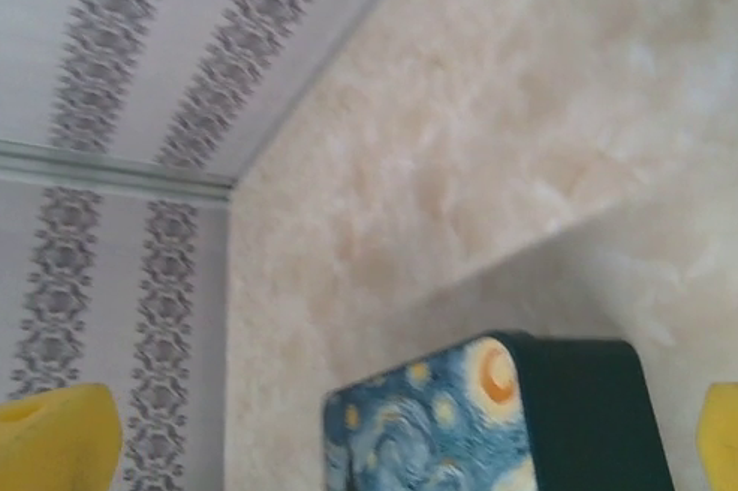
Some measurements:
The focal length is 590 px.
On which side, left or right, of the fingers is the starry night box at (x=556, y=424)?
Answer:
Right, judging by the image.
To point directly at the starry night box at (x=556, y=424), which way does the arm need to shift in the wrist camera view, upward or downward?
Answer:
The answer is down.
gripper pushed 4 centimeters where it points... still short of the starry night box at (x=556, y=424)?
Answer:
yes
